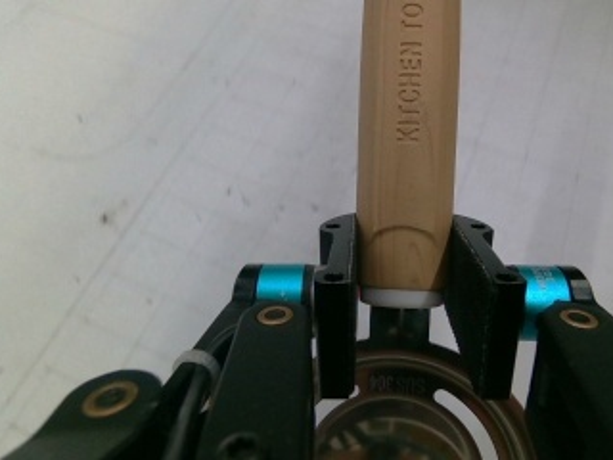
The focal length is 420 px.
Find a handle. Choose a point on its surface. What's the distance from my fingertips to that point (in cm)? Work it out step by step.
Where the fingertips would meet: at (397, 257), depth ≈ 11.4 cm
Handle: at (407, 144), depth ≈ 8.0 cm
Forward = object depth − fingertip depth = 8.0 − 11.4 = -3.4 cm
Right of the fingertips ≈ -0.1 cm
Down from the fingertips ≈ -2.4 cm
Total distance = √(forward² + right² + down²) = √((-3.4)² + (-0.1)² + (-2.4)²) = 4.2 cm
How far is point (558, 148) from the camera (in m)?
0.197
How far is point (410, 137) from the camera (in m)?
0.080
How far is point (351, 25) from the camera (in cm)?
22.6
